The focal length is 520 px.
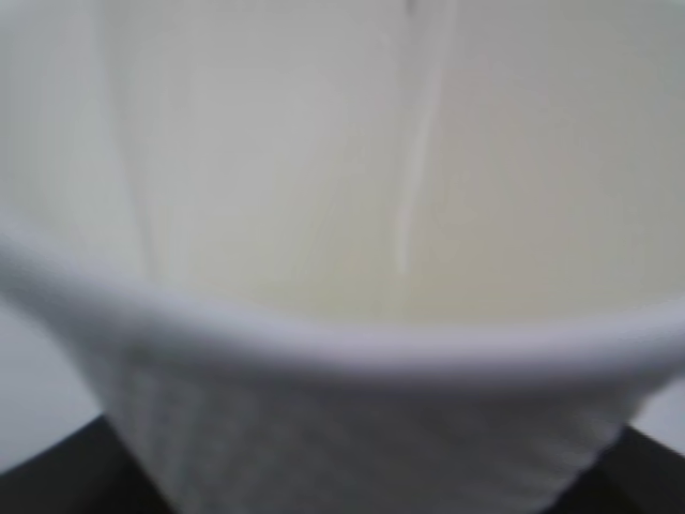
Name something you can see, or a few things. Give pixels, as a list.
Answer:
- thin water trickle (419, 161)

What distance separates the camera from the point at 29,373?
22.3 centimetres
